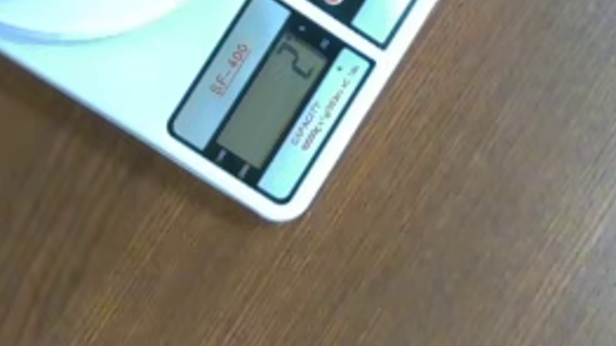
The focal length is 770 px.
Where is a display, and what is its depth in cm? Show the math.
Pixel: (295, 67)
Endpoints: (239, 156), (308, 46)
Apparent size = sqrt((308 - 239)^2 + (156 - 46)^2) = 130 px
True size: about 5.1 cm
Distance from the camera = focal length * true size / apparent size = 770 * 5.1 / 130 = 30.2 cm
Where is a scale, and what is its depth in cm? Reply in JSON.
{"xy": [226, 43], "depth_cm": 29.4}
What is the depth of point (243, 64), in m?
0.294
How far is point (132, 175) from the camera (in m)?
0.313
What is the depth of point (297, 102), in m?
0.296
